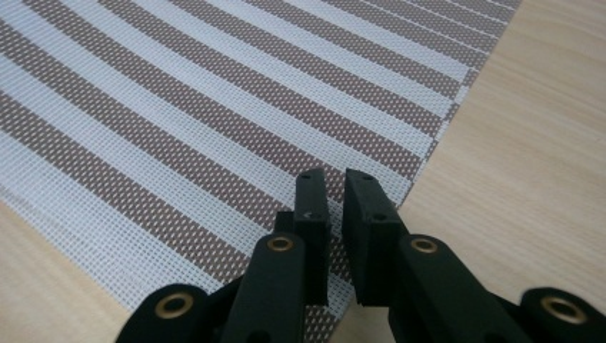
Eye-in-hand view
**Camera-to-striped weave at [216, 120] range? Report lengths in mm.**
131 mm

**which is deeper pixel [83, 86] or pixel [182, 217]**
pixel [83, 86]

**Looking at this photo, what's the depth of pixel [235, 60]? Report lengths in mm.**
144 mm

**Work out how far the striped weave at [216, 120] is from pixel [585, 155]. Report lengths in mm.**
155 mm

